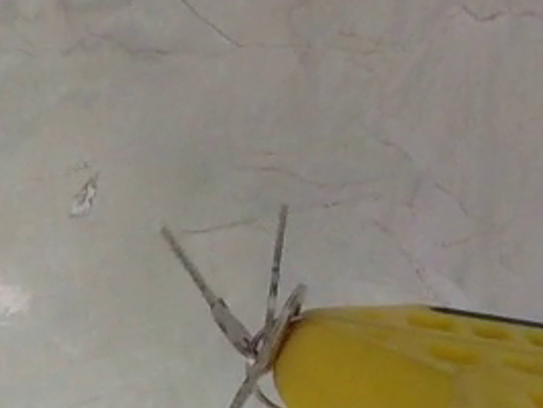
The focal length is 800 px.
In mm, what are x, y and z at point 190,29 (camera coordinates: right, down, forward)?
(-19, -42, 188)

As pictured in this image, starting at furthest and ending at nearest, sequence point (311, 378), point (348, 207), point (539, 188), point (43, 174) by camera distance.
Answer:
point (539, 188) > point (348, 207) > point (43, 174) > point (311, 378)

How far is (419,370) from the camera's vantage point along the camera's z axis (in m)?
0.14

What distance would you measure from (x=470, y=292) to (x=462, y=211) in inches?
1.57

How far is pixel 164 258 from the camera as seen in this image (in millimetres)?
207

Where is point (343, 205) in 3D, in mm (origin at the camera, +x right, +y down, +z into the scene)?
(22, 0, 251)

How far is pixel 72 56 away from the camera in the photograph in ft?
0.55

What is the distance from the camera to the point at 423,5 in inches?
9.70

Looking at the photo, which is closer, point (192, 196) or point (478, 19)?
point (192, 196)

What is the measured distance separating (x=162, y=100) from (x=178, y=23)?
0.062ft

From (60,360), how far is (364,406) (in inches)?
3.30

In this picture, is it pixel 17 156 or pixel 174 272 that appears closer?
pixel 17 156

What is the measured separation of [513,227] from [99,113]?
205 mm

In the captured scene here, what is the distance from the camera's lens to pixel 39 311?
18.5 cm

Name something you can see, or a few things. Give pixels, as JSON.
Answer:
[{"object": "thin keys", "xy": [260, 358]}]

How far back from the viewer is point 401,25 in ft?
0.79

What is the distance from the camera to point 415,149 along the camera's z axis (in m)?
0.27

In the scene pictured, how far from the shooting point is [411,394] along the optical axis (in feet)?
0.45
